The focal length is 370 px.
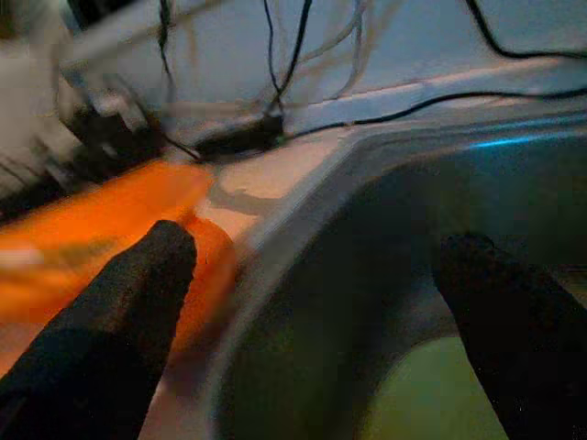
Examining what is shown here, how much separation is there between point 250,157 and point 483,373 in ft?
1.474

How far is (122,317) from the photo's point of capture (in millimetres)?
64

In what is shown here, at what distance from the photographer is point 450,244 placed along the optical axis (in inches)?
3.78

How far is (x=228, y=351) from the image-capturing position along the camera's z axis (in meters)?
0.200

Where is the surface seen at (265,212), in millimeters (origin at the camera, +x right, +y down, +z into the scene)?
(-23, 0, 345)

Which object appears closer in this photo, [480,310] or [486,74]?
[480,310]

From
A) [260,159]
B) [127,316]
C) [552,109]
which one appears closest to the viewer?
[127,316]

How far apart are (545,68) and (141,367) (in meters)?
0.415

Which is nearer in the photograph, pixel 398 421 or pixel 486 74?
pixel 398 421

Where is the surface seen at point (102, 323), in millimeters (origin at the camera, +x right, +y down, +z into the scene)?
(-31, 18, 61)

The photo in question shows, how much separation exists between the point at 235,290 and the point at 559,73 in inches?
13.93

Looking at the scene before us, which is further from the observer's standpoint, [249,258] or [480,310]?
[249,258]

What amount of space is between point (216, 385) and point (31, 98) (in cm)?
74.2

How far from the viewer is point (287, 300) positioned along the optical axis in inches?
9.71

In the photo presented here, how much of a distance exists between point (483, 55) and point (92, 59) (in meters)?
0.646

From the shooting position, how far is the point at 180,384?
0.614 ft

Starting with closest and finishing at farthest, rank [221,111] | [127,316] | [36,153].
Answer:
[127,316] → [221,111] → [36,153]

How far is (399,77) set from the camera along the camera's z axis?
0.431m

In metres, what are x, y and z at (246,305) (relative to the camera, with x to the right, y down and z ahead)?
(-0.027, 0.057, 0.226)

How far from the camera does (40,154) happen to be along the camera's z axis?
0.702m

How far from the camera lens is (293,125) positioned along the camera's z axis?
0.524 meters

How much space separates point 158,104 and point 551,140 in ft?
1.928

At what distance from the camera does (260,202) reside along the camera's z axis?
0.371 m
